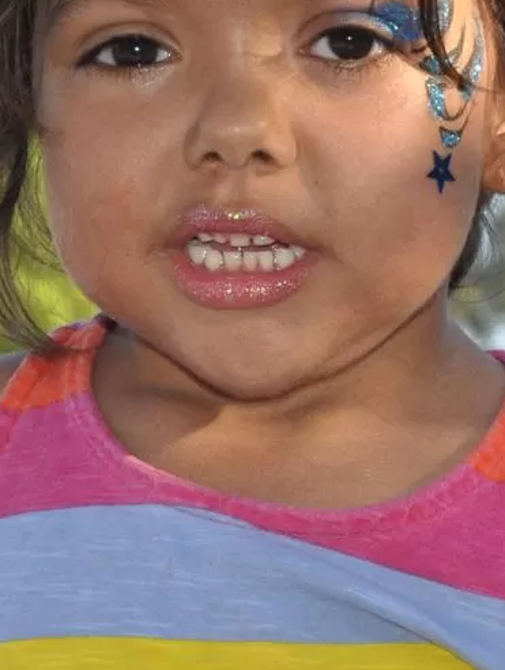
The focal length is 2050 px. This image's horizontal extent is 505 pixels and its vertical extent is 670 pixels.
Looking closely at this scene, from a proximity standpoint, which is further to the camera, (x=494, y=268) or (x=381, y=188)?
(x=494, y=268)

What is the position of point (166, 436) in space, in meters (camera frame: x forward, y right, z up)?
(1.75, -0.07, -0.09)

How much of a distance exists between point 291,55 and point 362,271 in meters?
0.18

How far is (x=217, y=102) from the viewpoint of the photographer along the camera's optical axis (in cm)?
158

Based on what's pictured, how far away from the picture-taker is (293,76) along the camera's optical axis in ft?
5.25

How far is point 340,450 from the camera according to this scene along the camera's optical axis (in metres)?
1.70

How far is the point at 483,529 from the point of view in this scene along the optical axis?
160cm

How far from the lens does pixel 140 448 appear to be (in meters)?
1.76

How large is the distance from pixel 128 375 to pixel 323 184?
1.08 feet

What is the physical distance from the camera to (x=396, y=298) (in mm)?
1657

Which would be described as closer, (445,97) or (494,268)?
(445,97)

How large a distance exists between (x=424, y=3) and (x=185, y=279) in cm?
30

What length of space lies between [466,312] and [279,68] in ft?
3.17

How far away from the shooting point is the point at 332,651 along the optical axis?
5.14 ft

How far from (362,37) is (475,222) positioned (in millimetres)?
325

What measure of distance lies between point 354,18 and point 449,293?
407 millimetres

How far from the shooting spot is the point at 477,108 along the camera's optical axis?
1.74 meters

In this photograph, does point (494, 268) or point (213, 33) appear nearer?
point (213, 33)

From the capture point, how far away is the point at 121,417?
1.80 m

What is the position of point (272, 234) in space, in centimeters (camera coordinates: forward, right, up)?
(161, 2, 8)

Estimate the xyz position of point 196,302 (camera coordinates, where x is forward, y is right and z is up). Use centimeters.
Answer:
(163, -4, 3)
